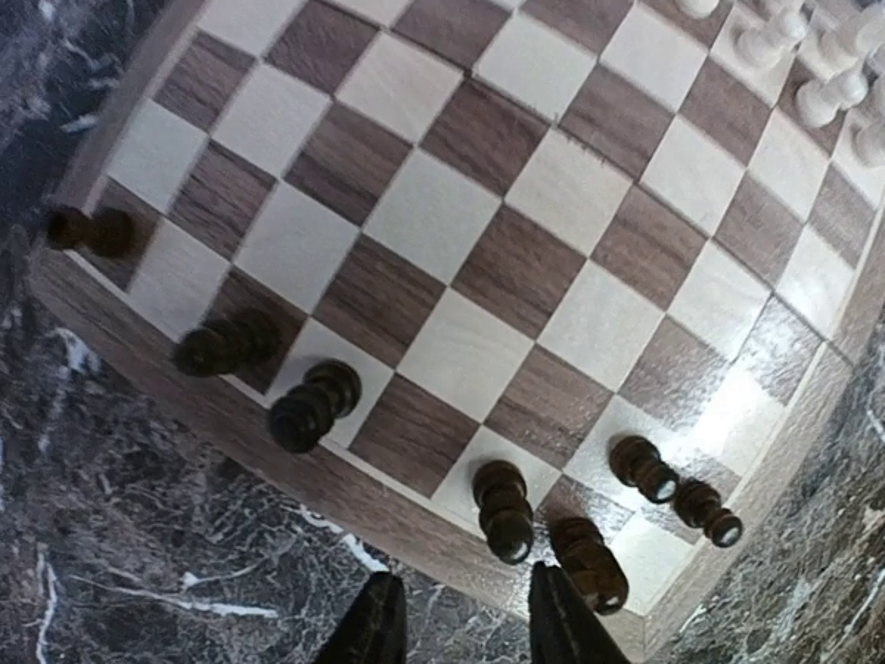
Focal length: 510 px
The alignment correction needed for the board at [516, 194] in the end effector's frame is 1.5 cm right and 6.2 cm up.
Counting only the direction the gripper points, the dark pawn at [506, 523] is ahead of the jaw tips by 2.6 cm.
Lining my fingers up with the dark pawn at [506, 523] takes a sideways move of 1.0 cm right.
